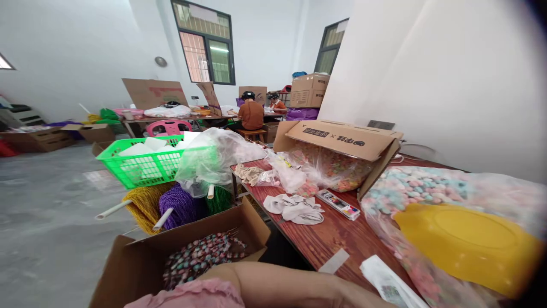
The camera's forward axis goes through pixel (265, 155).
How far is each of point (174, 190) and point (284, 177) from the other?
0.699m

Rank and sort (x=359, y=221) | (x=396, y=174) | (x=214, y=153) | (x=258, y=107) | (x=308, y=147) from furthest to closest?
(x=258, y=107) → (x=214, y=153) → (x=308, y=147) → (x=396, y=174) → (x=359, y=221)

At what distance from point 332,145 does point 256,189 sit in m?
0.398

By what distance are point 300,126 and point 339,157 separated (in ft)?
0.972

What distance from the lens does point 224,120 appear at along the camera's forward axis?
3.050m

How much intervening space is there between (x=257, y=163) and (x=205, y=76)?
4.083 m

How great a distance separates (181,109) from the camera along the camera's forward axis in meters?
2.019

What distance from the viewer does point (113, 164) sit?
709 mm

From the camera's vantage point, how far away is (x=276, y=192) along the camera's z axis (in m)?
0.570

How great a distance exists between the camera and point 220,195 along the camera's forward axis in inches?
36.35

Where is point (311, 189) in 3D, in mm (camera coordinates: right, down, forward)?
(188, 184, 544)

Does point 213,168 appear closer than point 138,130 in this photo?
Yes

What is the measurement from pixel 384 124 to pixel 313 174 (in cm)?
101.0

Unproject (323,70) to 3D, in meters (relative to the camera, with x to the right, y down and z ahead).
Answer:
(1.576, -3.077, 3.652)

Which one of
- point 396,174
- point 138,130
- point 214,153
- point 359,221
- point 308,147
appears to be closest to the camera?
point 359,221

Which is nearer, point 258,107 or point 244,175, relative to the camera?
point 244,175

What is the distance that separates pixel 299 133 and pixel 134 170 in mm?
973

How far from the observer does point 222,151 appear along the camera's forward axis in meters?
0.938

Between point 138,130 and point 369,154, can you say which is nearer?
point 369,154

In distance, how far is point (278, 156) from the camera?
1.881 feet

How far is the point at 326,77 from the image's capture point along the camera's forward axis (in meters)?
1.257

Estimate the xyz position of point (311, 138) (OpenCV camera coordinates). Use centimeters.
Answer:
(20.5, -10.0, 60.0)

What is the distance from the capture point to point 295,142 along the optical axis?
81.7 cm
